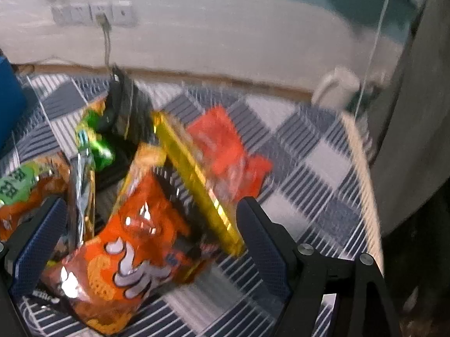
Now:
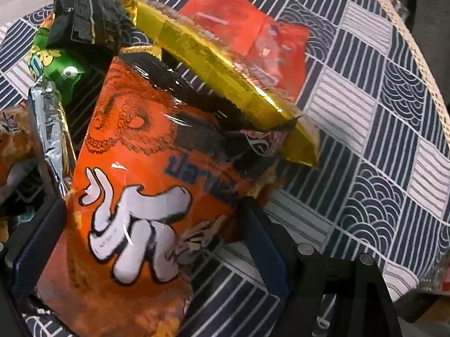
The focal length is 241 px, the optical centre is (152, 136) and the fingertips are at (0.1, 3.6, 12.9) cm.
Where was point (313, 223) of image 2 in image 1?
[230, 291]
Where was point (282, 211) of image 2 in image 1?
[211, 278]
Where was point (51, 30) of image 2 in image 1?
[100, 118]
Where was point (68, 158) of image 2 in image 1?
[92, 208]
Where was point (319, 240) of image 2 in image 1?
[230, 303]
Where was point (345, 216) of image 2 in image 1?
[255, 292]
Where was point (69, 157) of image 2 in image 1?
[92, 208]
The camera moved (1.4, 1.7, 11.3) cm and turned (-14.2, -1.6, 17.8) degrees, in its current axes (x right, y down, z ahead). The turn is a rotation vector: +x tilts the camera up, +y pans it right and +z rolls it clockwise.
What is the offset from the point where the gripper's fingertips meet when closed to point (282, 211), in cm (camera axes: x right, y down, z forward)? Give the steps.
In image 1: (211, 278)
Lens distortion: noticeable, but triangulation still works here
Corrected for the turn = (211, 278) rotated by (14.2, 1.6, -17.8) degrees = (241, 185)
Disparity in x = 241 - 282 = -41 px
Pixels from centre = 241 - 152 = 89 px
Depth = (focal length · move right - pixels from centre · move ahead) / disparity = (241 · 1.4 - 89 · 11.3) / (-41) = (337.4 - 1005.7) / (-41) = -668.3 / (-41) = 16.3 cm
Right of the camera ≈ 10.2 cm
Down from the camera ≈ 6.0 cm
Offset = (right, down, depth) - fingertips = (10.2, 6.0, 16.3) - (0.1, 3.6, 12.9) = (10.1, 2.4, 3.4) cm
Between the fingers? no
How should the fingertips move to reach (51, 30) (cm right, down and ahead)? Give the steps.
In image 1: (100, 118)
Lens distortion: too large to triangulate
Estimated depth ≈ 17.9 cm
Right of the camera ≈ -8.7 cm
Down from the camera ≈ -9.1 cm
Offset = (right, down, depth) - fingertips = (-8.7, -9.1, 17.9) - (0.1, 3.6, 12.9) = (-8.8, -12.7, 5.0) cm
Between the fingers? no
